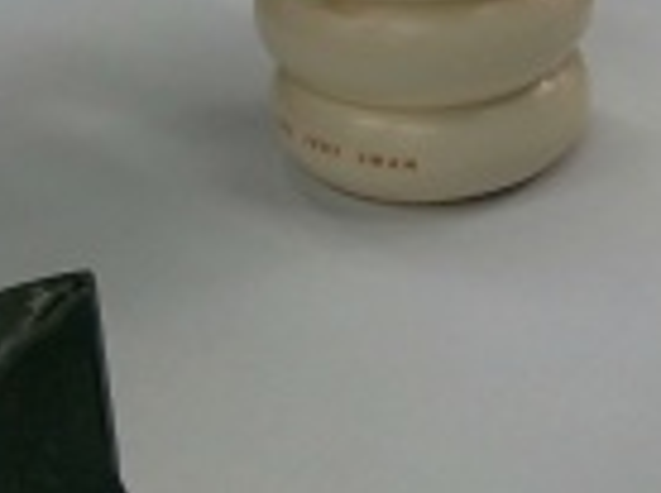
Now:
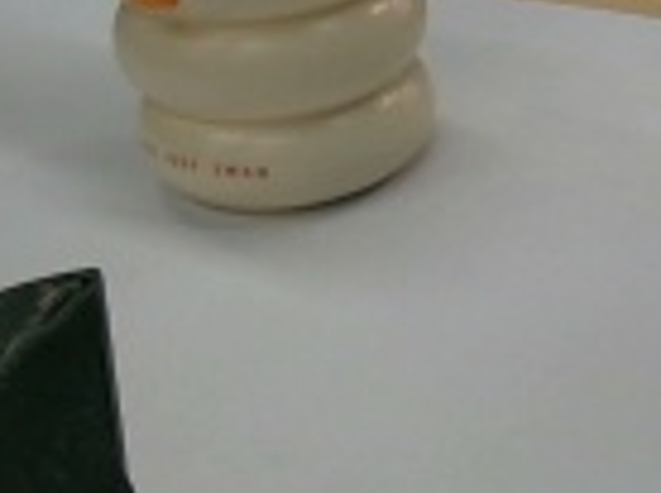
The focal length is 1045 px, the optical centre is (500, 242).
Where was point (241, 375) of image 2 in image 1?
[390, 395]
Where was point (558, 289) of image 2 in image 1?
out of view
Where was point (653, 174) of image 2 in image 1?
out of view
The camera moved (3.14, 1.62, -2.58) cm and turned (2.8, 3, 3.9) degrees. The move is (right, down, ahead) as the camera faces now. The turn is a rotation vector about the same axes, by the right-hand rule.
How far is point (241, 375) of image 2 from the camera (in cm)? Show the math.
In image 1: (390, 395)
Lens distortion: small
With the camera's turn undone = (390, 395) rotated by (-2.8, -3, -3.9) degrees = (346, 458)
Shift in x = 346 − 241 = 105 px
Pixels from centre = 346 − 500 = -154 px
Depth = (focal length × move right − pixels from centre × move ahead) / shift = (1045 × 3.14 − (-154) × (-2.58)) / 105 = (3281.3 − 397.32) / 105 = 2883.98 / 105 = 27.5 cm
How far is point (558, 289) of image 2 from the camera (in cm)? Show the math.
In image 1: out of view, so can't triangulate
Depth ≈ 29.9 cm
